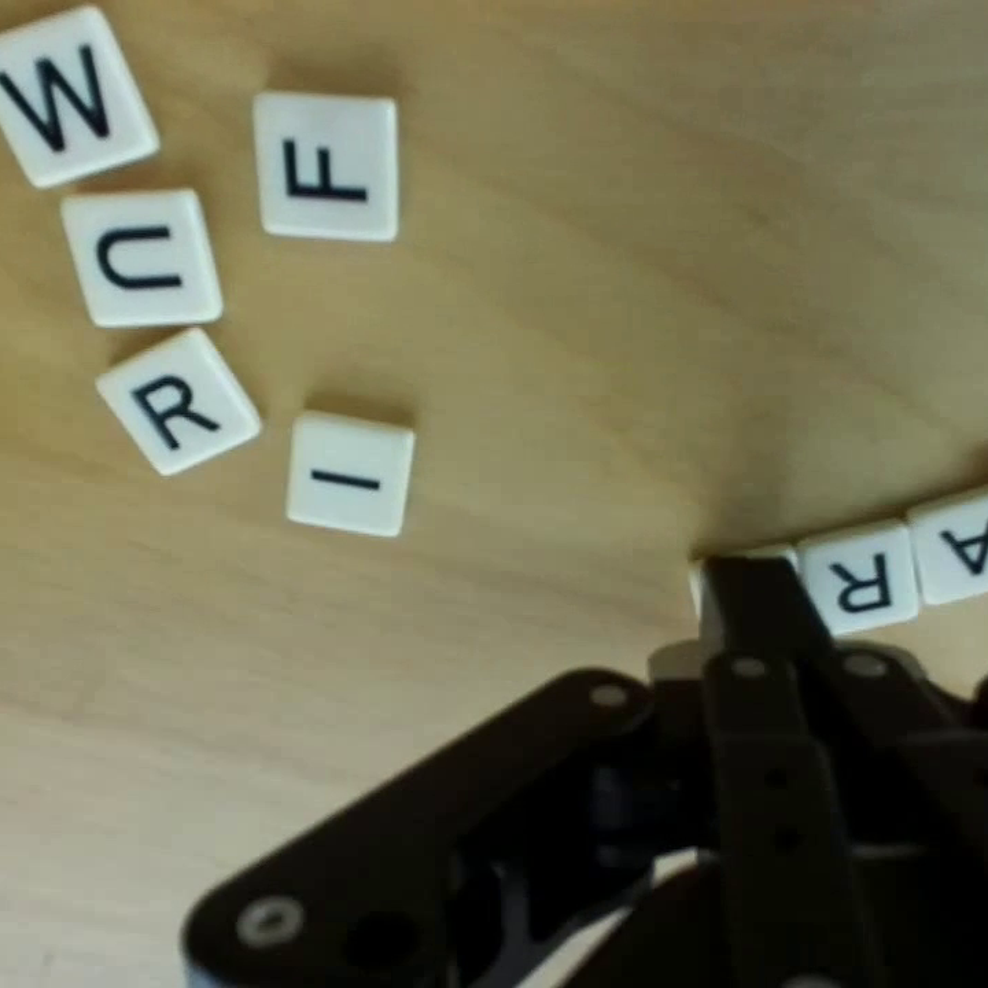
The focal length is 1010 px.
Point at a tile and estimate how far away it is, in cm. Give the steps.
Location: (173, 393)
Opposite edges: (145, 350), (212, 456)
Size in pixels = sqrt((212 - 145)^2 + (456 - 350)^2) = 125 px
Actual size ≈ 1.9 cm
Depth = focal length * actual size / size in pixels = 1010 * 1.9 / 125 = 15.4 cm
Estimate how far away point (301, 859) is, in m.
0.093
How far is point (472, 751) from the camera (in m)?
0.110
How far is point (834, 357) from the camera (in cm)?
15.7
